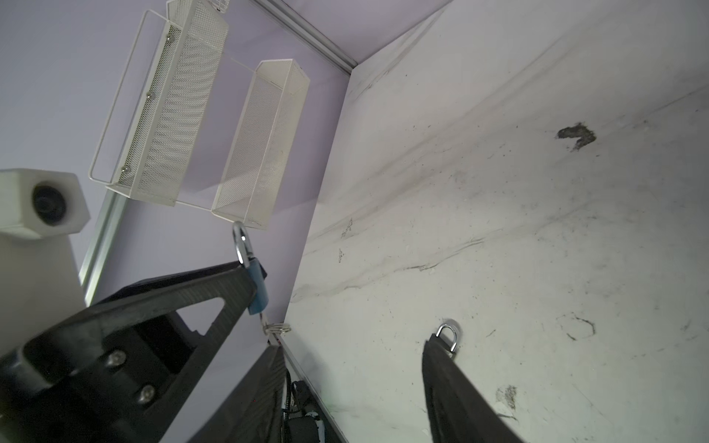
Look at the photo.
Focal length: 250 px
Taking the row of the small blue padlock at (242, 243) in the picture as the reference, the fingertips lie below it.
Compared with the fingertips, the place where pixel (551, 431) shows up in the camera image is lower.
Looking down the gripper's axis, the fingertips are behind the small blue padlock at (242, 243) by 0.06 m.
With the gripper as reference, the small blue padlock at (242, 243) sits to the left.
